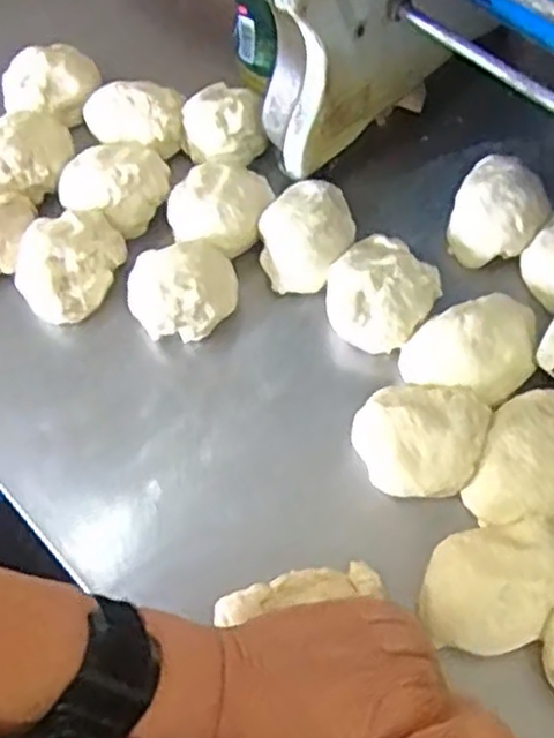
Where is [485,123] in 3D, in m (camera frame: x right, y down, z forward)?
(0.157, -0.185, 0.636)

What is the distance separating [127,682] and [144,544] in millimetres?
168

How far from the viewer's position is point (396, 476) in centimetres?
48.3

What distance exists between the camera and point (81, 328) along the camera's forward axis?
1.893ft

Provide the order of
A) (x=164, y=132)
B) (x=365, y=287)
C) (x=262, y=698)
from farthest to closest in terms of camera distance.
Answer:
(x=164, y=132), (x=365, y=287), (x=262, y=698)

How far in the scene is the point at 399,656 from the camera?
0.40 meters

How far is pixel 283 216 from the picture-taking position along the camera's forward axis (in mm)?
569

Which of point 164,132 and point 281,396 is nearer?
point 281,396

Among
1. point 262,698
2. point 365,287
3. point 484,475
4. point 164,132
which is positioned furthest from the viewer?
point 164,132

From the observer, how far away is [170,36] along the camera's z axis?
720 mm

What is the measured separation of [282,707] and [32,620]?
11.2 cm

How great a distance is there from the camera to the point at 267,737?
37.9 cm

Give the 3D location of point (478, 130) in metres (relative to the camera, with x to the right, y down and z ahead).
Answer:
(0.152, -0.180, 0.639)

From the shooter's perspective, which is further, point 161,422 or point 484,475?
point 161,422

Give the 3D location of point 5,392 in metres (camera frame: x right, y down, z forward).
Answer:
(-0.175, 0.015, 0.570)

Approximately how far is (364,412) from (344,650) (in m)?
0.15

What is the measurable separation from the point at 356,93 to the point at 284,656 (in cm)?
36.1

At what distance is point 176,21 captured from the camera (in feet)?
2.35

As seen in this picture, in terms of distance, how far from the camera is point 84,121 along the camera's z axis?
0.64 m

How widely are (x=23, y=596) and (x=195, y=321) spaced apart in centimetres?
22.3

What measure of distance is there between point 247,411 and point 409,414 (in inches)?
4.52

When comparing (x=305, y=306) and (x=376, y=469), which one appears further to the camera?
(x=305, y=306)

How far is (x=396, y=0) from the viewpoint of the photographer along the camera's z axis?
534 mm
